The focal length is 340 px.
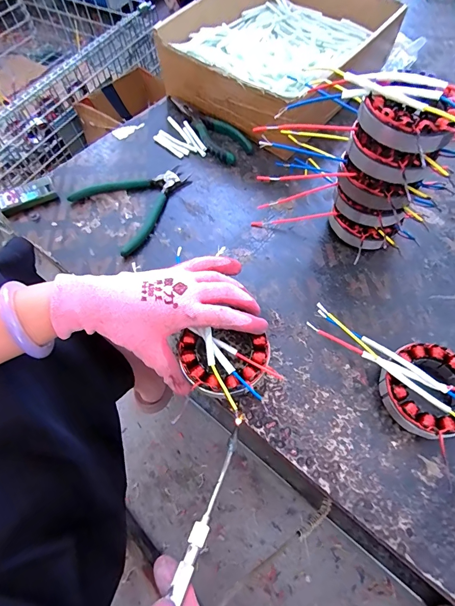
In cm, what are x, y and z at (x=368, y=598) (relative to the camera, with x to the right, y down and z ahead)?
(28.7, 60.1, 67.3)

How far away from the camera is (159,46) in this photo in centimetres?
46.8

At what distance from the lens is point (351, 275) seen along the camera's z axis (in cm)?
39.9

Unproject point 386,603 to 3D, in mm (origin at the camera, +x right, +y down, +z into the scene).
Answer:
(322, 605, 664)

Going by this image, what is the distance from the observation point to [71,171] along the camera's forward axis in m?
0.482

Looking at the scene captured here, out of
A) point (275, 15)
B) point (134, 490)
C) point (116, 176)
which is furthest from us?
point (134, 490)

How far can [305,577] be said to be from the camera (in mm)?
699

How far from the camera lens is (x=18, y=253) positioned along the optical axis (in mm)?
395

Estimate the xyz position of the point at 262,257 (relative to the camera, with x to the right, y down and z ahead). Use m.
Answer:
(0.043, -0.054, 0.416)

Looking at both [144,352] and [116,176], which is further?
[116,176]

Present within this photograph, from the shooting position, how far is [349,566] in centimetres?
69.8

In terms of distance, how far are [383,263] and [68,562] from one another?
47.1 centimetres

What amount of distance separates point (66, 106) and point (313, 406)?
103.8 cm

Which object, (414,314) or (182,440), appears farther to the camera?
(182,440)

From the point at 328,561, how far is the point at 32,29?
1.986 metres

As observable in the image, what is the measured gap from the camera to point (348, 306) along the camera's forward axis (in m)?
0.381

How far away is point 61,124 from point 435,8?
0.928 m

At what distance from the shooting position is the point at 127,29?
1.027 m

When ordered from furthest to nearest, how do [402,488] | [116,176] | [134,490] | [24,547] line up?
[134,490]
[116,176]
[24,547]
[402,488]

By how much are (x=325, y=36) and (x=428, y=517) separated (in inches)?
26.92

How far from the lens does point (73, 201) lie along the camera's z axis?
1.489 feet

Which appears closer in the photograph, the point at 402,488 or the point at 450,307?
the point at 402,488

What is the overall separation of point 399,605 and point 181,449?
0.552 meters
